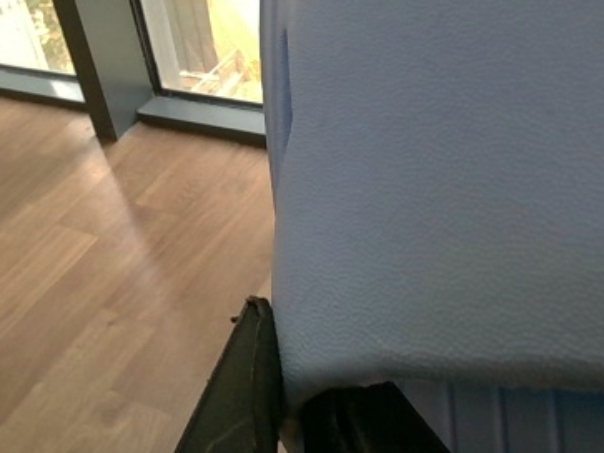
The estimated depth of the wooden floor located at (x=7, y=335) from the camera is 0.987 m.
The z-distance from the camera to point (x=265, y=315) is 0.082 m.
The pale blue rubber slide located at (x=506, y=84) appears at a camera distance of 0.072 m.
